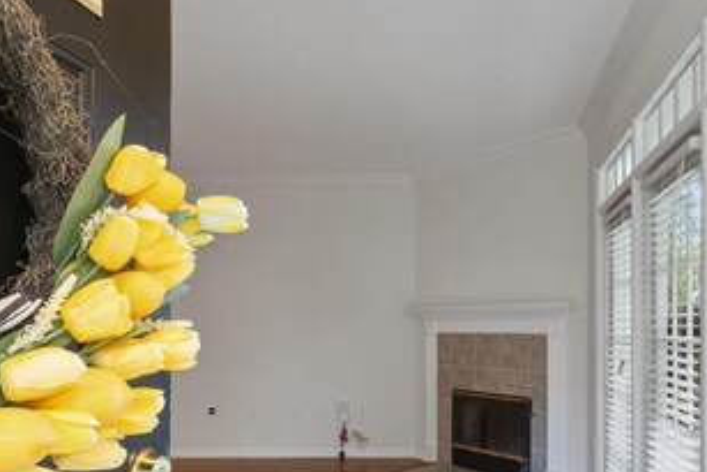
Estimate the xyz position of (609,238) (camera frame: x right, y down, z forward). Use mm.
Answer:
(1543, 5, 3488)

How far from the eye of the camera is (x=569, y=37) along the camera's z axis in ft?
9.74

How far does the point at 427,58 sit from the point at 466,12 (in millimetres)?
542

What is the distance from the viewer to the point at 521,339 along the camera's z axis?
452cm

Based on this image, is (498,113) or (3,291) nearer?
(3,291)

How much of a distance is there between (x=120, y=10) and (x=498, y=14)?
2.24 metres

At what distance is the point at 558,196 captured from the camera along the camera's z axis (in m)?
4.35

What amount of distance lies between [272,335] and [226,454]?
120 centimetres

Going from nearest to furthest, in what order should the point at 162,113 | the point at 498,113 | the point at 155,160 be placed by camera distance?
the point at 155,160 → the point at 162,113 → the point at 498,113

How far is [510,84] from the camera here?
3589mm

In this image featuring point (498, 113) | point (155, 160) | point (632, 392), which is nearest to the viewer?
point (155, 160)

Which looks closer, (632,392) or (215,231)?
(215,231)

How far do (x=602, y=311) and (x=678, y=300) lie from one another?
1.31 m

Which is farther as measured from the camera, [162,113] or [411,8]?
[411,8]

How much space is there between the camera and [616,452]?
10.2 ft

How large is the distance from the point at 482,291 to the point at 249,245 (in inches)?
92.0

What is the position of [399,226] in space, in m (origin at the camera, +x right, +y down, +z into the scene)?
(0.48, -0.07, 5.85)

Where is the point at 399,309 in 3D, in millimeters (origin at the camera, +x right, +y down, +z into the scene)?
(464, 702, 5755)

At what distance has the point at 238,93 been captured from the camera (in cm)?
414

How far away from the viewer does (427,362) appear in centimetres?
541

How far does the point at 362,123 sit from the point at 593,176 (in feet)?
5.40

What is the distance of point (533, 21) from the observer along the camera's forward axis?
285cm

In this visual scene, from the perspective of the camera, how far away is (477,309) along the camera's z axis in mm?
4902
